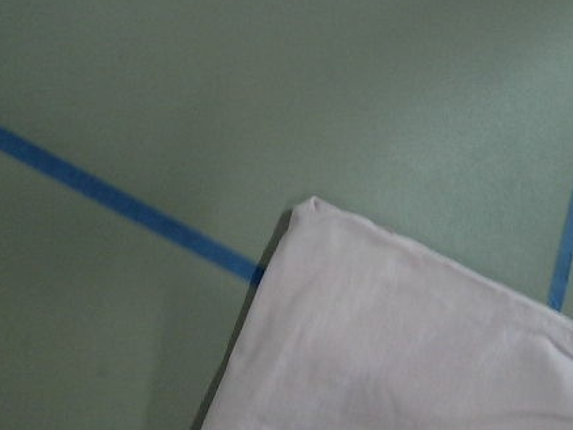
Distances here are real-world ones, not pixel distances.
Input: How far is the spot at (484, 184) from the spot at (440, 271)?
Output: 5.9 centimetres.
Input: Depth of the spot at (484, 184) from the viewer?
Output: 33.4 centimetres.
Input: Straight-line distance, the spot at (208, 403) to the spot at (128, 327)?
Output: 4.8 centimetres.
Input: So how far away from us is the spot at (414, 255) in this picture?
Output: 30.9 centimetres.
Input: Which sits closer to the camera, the spot at (128, 327) or the spot at (440, 271), in this frame?
Output: The spot at (128, 327).
